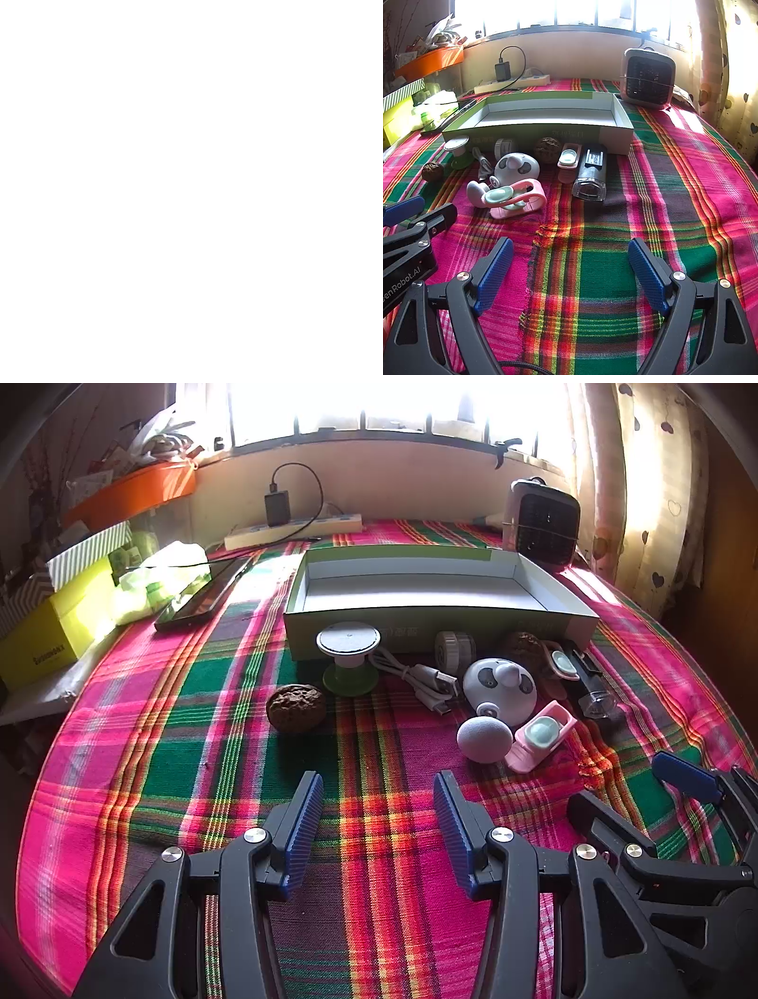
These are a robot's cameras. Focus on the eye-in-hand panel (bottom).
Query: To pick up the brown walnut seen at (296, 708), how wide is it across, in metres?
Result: Somewhere near 0.030 m.
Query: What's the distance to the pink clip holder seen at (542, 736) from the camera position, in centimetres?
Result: About 11.8 cm from the camera.
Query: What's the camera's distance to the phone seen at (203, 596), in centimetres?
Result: That's 27.7 cm.
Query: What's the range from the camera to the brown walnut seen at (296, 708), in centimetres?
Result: I'd say 13.1 cm.
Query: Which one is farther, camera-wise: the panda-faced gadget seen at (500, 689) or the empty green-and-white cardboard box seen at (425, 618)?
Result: Looks like the empty green-and-white cardboard box.
